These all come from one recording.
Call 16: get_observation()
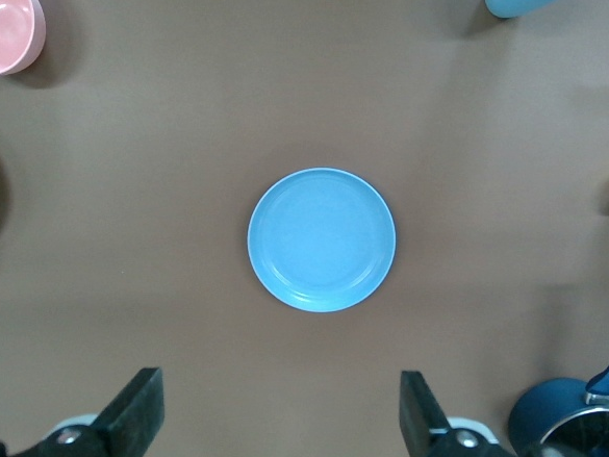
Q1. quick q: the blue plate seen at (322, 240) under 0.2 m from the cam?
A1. no

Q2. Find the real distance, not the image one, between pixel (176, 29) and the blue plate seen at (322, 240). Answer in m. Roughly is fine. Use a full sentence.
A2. The distance from pixel (176, 29) to the blue plate seen at (322, 240) is 0.33 m.

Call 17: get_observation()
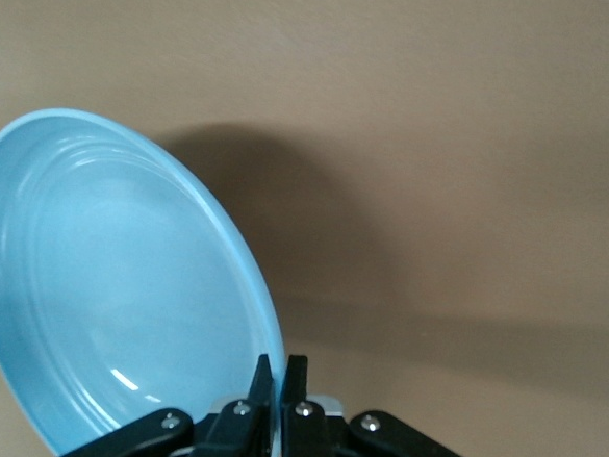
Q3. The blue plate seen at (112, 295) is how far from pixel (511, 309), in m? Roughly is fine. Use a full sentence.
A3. The 3D distance between pixel (511, 309) and the blue plate seen at (112, 295) comes to 0.20 m.

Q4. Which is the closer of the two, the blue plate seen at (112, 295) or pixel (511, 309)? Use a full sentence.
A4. Between the blue plate seen at (112, 295) and pixel (511, 309), the lens is nearest to pixel (511, 309).

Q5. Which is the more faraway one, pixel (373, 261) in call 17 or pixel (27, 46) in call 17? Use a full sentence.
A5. Depth comparison of pixel (373, 261) in call 17 and pixel (27, 46) in call 17: the farther is pixel (27, 46) in call 17.

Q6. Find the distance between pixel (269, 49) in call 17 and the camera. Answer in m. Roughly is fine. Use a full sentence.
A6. Looking through the camera, pixel (269, 49) in call 17 is about 0.18 m away.

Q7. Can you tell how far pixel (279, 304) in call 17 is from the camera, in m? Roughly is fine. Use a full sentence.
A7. Along the camera's viewing axis, pixel (279, 304) in call 17 is 0.22 m out.

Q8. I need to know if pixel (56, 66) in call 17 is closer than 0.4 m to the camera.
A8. yes

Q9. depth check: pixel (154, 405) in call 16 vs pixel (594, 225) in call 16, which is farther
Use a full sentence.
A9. Given pixel (154, 405) in call 16 and pixel (594, 225) in call 16, the farther one from the lens is pixel (594, 225) in call 16.

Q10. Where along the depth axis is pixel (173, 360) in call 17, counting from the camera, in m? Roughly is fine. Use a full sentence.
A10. Measured from the camera, pixel (173, 360) in call 17 is 0.21 m away.

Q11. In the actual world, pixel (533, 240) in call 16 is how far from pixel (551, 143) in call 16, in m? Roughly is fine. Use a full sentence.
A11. distance from pixel (533, 240) in call 16 to pixel (551, 143) in call 16 is roughly 0.13 m

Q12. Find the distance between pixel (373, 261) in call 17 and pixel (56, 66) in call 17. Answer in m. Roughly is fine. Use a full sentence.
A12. The segment joining pixel (373, 261) in call 17 and pixel (56, 66) in call 17 has a length of 0.21 m.

